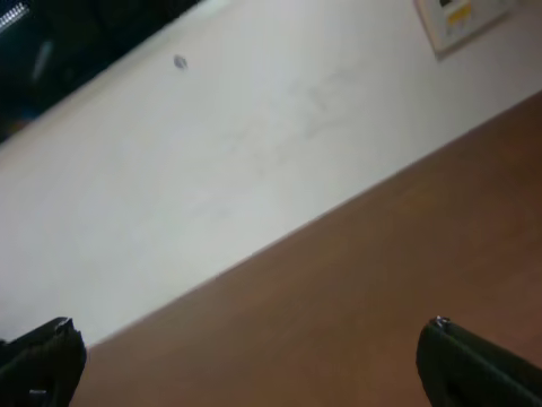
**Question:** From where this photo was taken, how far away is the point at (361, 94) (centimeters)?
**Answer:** 59.2 cm

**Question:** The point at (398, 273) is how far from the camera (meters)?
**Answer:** 0.417 m

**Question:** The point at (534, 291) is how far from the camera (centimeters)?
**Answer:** 31.3 cm

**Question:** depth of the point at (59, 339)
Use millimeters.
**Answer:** 84 mm

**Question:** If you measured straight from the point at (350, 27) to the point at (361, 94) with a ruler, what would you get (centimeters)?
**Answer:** 10.1 cm

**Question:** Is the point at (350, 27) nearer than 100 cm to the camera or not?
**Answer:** Yes

